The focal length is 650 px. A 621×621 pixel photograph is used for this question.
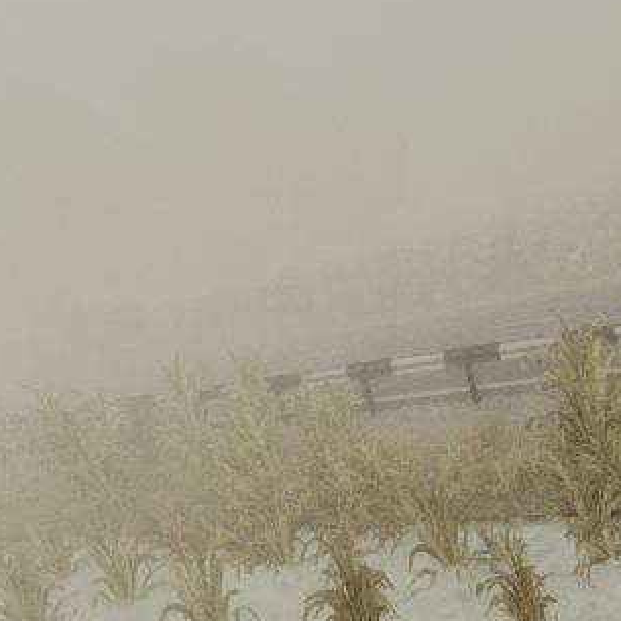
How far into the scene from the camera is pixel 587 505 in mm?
6134

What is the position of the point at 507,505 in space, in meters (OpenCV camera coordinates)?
(2.35, 2.30, 7.55)

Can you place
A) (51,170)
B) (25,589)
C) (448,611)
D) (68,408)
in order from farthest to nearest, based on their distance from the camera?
(51,170)
(68,408)
(25,589)
(448,611)

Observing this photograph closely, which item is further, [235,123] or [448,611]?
[235,123]

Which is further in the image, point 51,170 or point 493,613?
point 51,170

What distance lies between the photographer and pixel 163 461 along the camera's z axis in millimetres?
12515

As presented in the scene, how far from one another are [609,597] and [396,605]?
244 cm

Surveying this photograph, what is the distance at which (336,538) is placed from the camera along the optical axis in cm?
692

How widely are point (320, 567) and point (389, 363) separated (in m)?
4.08

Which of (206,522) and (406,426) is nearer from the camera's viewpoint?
(206,522)

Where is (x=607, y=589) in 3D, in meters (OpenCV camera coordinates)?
(2.98, 2.79, 6.26)

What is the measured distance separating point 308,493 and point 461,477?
208 cm

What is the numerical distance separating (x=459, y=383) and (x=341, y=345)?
658 cm

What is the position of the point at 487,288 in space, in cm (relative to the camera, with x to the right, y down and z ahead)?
(591, -74, 2090)

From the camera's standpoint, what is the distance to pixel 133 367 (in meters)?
26.3

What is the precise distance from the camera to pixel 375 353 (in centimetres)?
1568

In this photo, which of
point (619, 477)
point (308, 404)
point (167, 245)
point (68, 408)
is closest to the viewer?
point (619, 477)

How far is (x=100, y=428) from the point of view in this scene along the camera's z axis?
41.2 ft
